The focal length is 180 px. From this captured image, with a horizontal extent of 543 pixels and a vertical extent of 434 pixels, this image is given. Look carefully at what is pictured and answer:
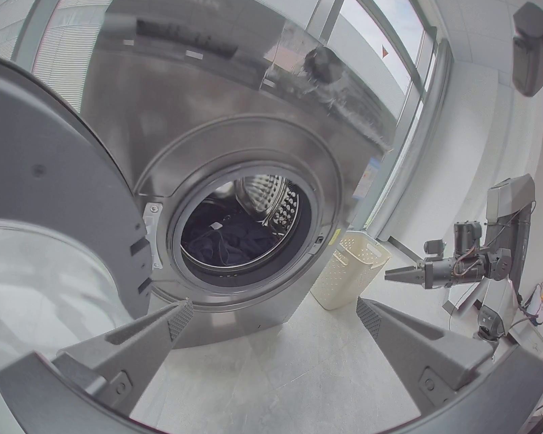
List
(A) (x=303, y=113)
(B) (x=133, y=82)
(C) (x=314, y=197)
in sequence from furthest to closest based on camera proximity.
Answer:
1. (C) (x=314, y=197)
2. (A) (x=303, y=113)
3. (B) (x=133, y=82)

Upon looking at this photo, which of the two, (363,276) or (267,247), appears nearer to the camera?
(267,247)

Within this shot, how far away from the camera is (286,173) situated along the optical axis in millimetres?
288

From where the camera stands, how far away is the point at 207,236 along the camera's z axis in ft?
1.51

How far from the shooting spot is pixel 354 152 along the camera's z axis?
330 mm

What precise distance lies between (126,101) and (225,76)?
11.8 centimetres

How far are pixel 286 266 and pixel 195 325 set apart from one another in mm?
304

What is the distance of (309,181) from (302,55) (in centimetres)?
21.2

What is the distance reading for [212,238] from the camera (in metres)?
0.47

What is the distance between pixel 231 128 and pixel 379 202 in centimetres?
221.1

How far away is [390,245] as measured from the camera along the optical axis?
6.887ft

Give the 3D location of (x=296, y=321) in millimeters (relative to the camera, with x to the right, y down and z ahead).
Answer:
(113, 475, 721)

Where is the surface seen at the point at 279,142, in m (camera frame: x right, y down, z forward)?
(0.012, -0.115, 0.257)

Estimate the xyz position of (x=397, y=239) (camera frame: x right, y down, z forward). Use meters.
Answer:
(1.741, 0.324, 2.107)

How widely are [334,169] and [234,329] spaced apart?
0.57 meters

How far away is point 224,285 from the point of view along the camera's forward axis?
398mm

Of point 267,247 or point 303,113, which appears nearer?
point 303,113

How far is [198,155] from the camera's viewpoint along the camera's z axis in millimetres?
214

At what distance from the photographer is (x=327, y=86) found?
21.9cm

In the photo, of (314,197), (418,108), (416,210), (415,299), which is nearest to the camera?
(314,197)

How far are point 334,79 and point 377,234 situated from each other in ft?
7.32

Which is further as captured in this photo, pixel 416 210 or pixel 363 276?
pixel 416 210

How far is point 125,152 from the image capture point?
0.16 m
